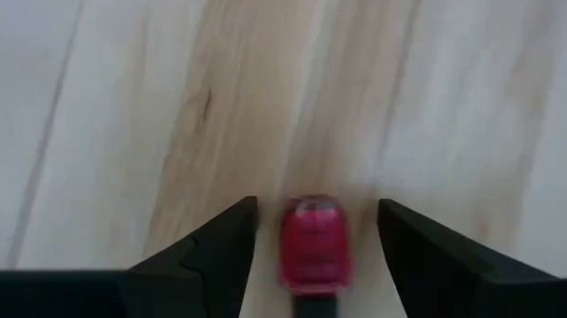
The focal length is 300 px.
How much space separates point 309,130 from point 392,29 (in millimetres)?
51

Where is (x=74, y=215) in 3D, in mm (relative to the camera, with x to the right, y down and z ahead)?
(-80, 22, 117)

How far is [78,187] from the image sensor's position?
11.7cm

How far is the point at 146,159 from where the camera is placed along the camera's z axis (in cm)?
11.6

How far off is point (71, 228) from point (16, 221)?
0.021 m

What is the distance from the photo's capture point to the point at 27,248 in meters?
0.117

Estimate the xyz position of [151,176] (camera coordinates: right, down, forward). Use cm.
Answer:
(-5.0, 0.7, 11.6)

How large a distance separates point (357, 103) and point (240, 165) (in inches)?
2.00

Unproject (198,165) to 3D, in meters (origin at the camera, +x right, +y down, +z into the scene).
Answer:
(-0.032, 0.003, 0.116)

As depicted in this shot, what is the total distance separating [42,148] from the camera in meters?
0.117

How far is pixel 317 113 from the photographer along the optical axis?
11.6 centimetres

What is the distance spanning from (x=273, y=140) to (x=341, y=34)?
0.159ft

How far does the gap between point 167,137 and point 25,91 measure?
5.8 cm

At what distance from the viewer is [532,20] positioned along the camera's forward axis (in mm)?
115

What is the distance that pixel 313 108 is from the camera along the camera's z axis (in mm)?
116

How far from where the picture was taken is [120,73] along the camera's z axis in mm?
117

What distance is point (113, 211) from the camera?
0.382 ft

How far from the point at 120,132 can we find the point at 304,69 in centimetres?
7.5
